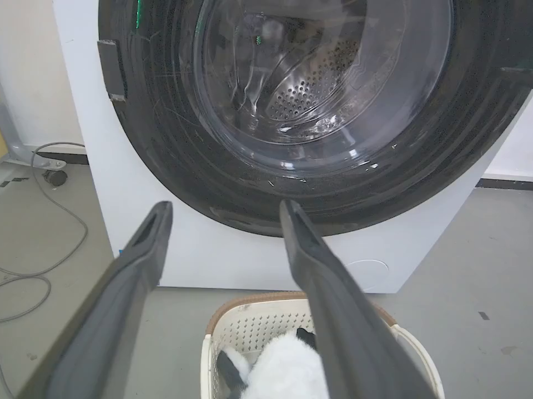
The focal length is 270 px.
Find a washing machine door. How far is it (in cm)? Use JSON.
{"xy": [323, 188], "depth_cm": 41.4}
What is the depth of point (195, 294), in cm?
60.7
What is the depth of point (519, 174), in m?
1.031
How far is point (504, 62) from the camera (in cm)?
28.5
